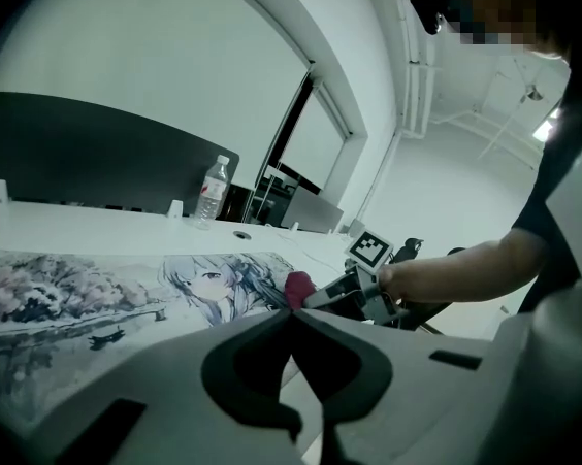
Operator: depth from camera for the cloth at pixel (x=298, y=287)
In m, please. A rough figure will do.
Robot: It's roughly 0.30 m from the lens.
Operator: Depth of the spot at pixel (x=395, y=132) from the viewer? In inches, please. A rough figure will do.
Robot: Estimated at 81 in.
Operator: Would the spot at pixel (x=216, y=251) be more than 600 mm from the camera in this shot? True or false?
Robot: false
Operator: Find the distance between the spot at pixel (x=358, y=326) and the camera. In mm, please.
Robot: The depth is 77 mm.
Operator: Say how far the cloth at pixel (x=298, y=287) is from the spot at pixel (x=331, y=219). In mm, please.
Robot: My estimate is 1072 mm.
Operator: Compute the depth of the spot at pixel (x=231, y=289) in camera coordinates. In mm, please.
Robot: The camera is 272 mm from the spot at pixel (x=231, y=289).
